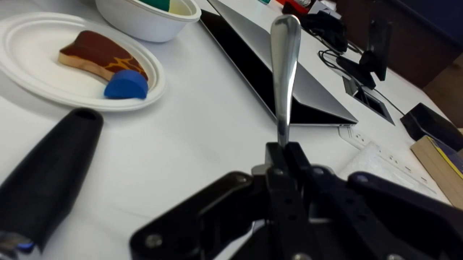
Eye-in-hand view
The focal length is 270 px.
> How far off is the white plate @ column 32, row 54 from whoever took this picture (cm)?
I'd say 24.0 centimeters.
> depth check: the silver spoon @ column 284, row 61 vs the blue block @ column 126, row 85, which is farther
The blue block is the farther one.
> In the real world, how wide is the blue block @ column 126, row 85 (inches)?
1.4 inches
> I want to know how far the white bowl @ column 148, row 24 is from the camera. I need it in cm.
The white bowl @ column 148, row 24 sits about 33.4 centimeters away.
